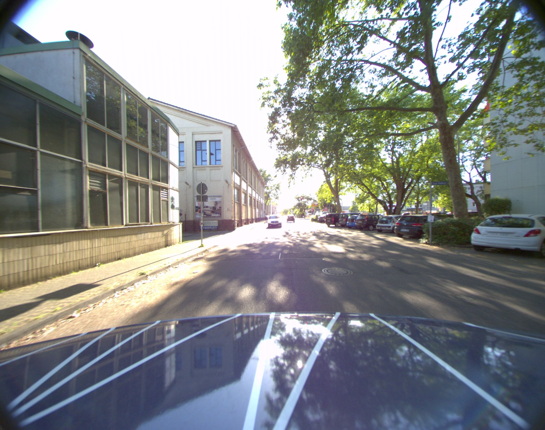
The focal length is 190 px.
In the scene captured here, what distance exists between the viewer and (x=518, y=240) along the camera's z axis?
21.3 ft

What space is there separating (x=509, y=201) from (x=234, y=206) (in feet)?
92.4

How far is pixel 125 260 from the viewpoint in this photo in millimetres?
6731

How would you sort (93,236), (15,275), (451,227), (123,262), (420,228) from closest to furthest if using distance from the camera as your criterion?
(15,275), (93,236), (123,262), (451,227), (420,228)

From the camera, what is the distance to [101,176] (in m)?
6.02

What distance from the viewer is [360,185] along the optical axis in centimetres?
4174

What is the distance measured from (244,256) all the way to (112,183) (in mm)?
5365

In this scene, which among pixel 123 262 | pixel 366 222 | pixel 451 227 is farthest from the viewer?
pixel 366 222

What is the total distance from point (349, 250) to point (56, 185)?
1123 centimetres

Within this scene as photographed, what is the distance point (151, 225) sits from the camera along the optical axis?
8264 mm

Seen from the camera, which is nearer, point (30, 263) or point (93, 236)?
point (30, 263)

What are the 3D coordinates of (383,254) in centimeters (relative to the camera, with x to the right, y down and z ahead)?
(512, 172, 891)

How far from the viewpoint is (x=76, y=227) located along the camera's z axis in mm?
5402

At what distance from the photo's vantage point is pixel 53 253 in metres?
4.62

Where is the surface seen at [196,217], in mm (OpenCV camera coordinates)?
(-8280, 40, 20661)

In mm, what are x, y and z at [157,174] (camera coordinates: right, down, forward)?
(-5385, -1965, 8867)

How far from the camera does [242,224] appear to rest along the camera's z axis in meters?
25.6

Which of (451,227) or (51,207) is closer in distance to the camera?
(51,207)

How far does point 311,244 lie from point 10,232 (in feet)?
38.1

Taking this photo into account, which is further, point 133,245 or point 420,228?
point 420,228

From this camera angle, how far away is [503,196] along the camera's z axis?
19787 millimetres

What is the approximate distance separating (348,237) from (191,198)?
16.2m

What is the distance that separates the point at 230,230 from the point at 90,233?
48.4 feet
